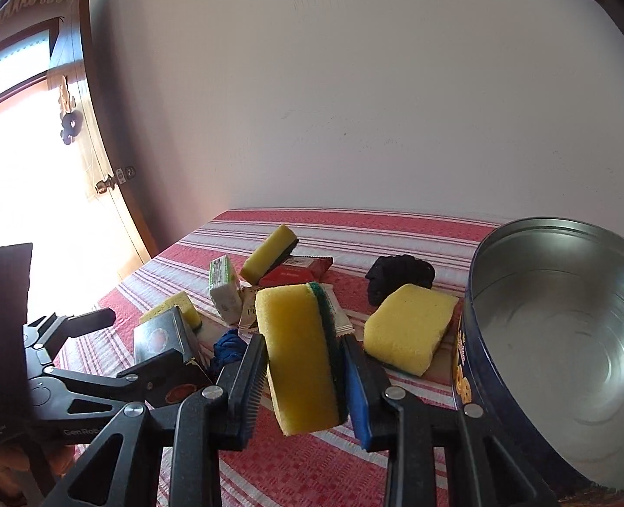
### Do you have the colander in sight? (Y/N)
N

### Point to a yellow sponge, then give the depth in inches. Not visible? Then just say "missing".
(296,360), 3.8 in

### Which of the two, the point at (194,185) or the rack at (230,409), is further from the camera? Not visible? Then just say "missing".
missing

